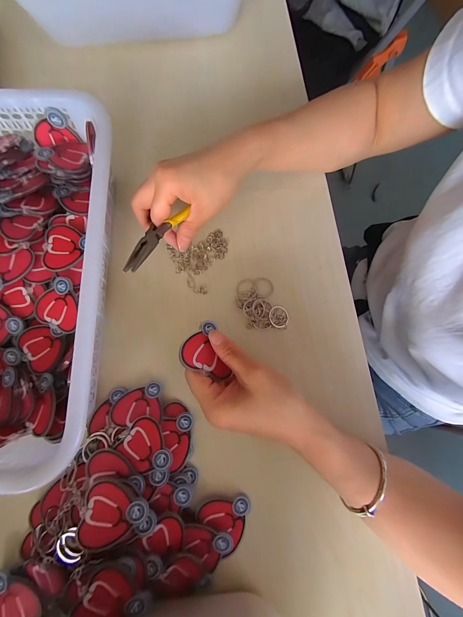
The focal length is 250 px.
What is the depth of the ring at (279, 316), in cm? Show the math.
Endpoints: (279, 306), (279, 329)
Physical span ≈ 2.6 cm
Span in the image = 329 - 306 = 23 px
Depth = focal length · physical span / span in the image = 250 · 2.6 / 23 = 28.3 cm
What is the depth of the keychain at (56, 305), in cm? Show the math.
Endpoints: (61, 277), (61, 332)
Physical span ≈ 5.8 cm
Span in the image = 332 - 277 = 55 px
Depth = focal length · physical span / span in the image = 250 · 5.8 / 55 = 26.4 cm
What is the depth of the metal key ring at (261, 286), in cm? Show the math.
Endpoints: (263, 277), (263, 298)
Physical span ≈ 2.5 cm
Span in the image = 298 - 277 = 21 px
Depth = focal length · physical span / span in the image = 250 · 2.5 / 21 = 29.8 cm
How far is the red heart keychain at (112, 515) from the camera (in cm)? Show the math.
Endpoints: (104, 480), (104, 548)
Physical span ≈ 5.8 cm
Span in the image = 548 - 480 = 68 px
Depth = focal length · physical span / span in the image = 250 · 5.8 / 68 = 21.3 cm
